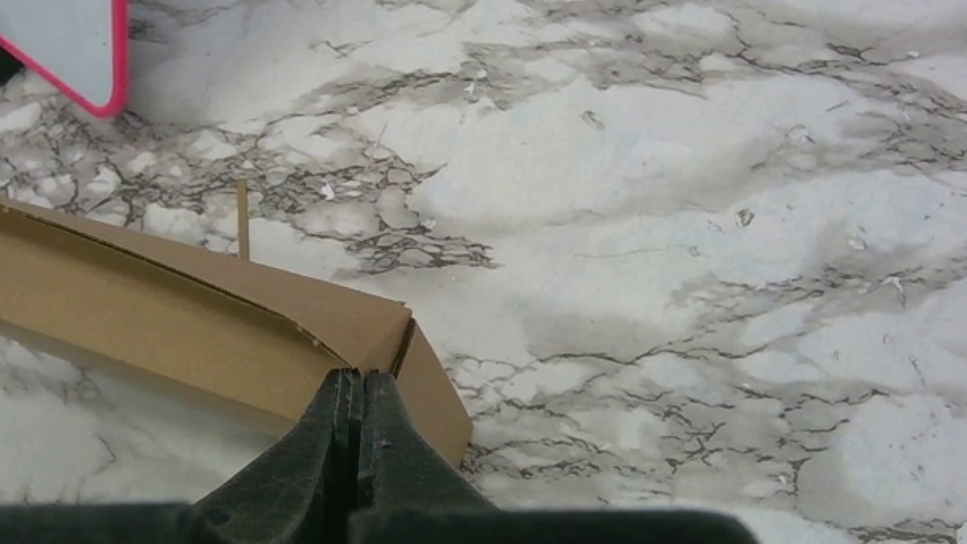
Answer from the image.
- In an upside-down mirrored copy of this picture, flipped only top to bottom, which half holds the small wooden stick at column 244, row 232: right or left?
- left
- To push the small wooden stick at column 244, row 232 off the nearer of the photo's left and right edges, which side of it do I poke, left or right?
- right
